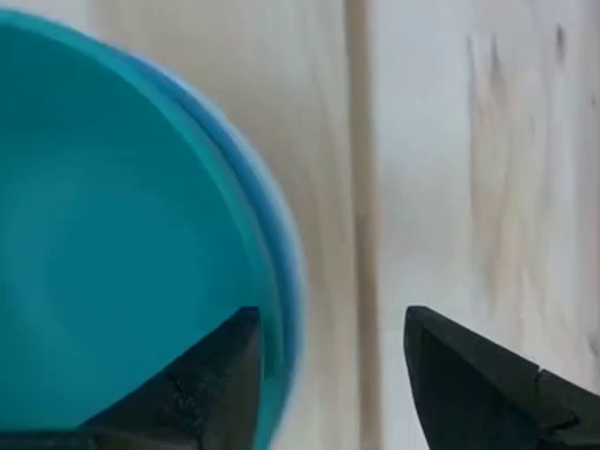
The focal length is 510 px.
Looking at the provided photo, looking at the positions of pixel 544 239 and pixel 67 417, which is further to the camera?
pixel 544 239

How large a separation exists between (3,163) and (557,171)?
8.58 inches

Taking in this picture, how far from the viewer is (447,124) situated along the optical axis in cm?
22.9

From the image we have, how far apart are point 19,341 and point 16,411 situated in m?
0.025

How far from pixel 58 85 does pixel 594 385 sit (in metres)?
0.248

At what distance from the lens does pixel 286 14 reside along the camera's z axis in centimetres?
19.4

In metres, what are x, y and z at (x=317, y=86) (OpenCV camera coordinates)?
(0.007, -0.052, 0.195)

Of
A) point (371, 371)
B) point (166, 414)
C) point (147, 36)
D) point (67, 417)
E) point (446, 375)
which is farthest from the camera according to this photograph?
point (371, 371)

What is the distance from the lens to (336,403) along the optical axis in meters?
0.206

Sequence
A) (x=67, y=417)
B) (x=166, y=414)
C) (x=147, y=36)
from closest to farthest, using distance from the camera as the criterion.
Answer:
(x=166, y=414)
(x=67, y=417)
(x=147, y=36)

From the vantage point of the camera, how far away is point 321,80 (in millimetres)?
194

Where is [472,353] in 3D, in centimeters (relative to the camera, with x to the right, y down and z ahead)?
(2.8, 2.1, 8.1)

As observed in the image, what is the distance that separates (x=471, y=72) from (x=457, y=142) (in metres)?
0.031

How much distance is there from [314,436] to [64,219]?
0.433 feet

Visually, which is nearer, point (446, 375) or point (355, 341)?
point (446, 375)

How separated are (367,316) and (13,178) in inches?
6.42

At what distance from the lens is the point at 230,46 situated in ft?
0.656

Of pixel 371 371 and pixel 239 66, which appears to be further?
pixel 371 371

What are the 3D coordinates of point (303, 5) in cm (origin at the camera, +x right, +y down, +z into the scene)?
(0.1, -8.2, 19.2)

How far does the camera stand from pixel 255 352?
9.1cm

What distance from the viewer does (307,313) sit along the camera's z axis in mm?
206

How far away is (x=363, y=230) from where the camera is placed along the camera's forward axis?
0.242 m

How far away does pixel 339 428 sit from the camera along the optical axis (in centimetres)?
20.7
